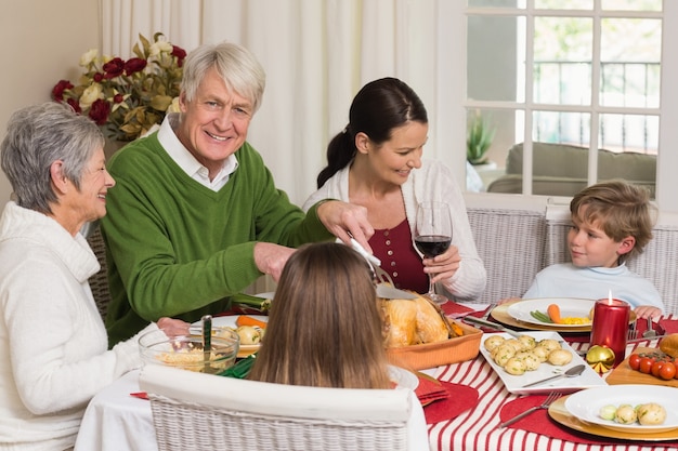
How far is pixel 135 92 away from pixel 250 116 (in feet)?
3.77

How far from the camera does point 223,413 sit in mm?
1332

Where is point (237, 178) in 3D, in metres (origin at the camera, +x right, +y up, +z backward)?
(-0.27, 0.12, -2.65)

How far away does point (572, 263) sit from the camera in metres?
2.88

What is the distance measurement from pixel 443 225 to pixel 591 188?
0.73m

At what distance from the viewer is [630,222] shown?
2748 mm

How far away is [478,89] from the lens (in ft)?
12.3

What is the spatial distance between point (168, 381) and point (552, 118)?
8.58 ft

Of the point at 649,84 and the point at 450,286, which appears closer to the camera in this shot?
the point at 450,286

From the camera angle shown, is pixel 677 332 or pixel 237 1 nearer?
pixel 677 332

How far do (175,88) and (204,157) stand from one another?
1073 mm

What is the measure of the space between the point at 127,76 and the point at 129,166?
1183mm

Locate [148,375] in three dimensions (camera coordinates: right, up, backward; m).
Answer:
(-0.26, -0.20, -1.37)

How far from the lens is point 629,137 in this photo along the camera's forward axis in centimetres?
360

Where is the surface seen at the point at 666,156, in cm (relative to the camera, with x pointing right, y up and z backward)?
(113, 24, -349)

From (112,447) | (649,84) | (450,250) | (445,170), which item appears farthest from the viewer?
(649,84)

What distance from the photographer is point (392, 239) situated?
282 cm

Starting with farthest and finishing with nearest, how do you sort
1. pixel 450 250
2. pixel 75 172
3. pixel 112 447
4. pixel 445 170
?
pixel 445 170, pixel 450 250, pixel 75 172, pixel 112 447

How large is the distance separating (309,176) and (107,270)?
3.62ft

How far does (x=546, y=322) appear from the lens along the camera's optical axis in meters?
2.22

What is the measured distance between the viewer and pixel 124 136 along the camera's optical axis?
361 cm

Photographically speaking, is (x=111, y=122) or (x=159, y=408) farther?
(x=111, y=122)

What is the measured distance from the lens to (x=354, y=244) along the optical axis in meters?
1.99
